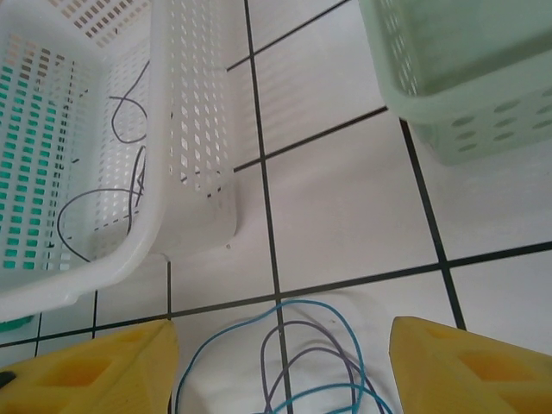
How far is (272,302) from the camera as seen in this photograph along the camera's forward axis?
219mm

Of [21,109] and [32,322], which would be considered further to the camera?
[32,322]

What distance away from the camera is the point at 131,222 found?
31.1cm

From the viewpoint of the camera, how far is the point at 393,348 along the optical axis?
91 mm

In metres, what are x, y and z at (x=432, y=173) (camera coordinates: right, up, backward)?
(0.086, 0.020, -0.186)

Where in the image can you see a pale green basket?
(449, 86)

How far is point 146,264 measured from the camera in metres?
0.29

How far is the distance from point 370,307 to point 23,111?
379 millimetres

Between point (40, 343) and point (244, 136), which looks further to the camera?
point (40, 343)

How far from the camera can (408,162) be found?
0.20m

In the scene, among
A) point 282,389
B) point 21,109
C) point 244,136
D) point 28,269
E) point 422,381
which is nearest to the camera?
point 422,381

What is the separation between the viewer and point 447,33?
0.651ft

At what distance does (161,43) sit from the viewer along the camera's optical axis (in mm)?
168

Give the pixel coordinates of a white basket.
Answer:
(194, 128)

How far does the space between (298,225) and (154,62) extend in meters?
0.12

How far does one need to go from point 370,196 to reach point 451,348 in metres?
0.14

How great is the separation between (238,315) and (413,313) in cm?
11.3

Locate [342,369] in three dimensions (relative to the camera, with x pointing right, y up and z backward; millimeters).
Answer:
(37, -87, -186)

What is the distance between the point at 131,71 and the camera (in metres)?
0.38
